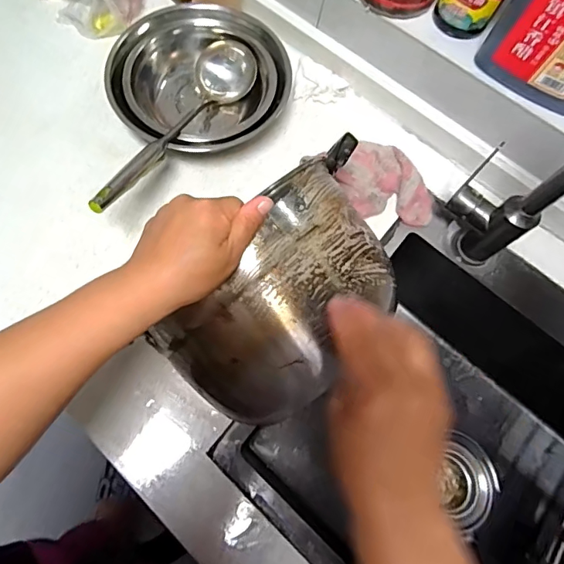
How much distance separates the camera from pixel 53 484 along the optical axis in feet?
3.675

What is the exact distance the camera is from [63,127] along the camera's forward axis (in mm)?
625

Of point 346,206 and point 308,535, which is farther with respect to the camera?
point 308,535

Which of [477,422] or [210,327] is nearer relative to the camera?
[210,327]

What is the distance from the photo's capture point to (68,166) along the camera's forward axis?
0.617 metres

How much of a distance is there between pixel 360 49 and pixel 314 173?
0.441 m

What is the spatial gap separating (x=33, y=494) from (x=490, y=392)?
0.942 m

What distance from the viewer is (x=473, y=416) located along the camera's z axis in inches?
32.50

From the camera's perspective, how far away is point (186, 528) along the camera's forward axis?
0.545m

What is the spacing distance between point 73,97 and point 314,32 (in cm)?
37.6

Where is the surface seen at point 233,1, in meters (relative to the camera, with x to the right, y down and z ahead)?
(-0.073, -0.423, 0.643)

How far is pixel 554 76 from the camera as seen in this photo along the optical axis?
524 millimetres

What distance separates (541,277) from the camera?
672mm

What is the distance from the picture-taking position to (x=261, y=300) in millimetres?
377

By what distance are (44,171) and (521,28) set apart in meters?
0.615

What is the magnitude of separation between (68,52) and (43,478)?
0.909 meters

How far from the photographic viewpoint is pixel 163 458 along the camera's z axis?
115.6 cm

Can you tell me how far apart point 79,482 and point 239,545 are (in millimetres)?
740

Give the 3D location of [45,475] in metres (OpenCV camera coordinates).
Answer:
(-0.521, 0.400, 1.114)

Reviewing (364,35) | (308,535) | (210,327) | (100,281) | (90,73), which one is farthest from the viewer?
(364,35)

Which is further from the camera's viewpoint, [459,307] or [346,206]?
[459,307]

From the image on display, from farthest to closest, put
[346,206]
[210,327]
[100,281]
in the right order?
[346,206] > [210,327] > [100,281]

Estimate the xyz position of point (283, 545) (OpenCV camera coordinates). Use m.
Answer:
(-0.004, 0.253, 0.552)
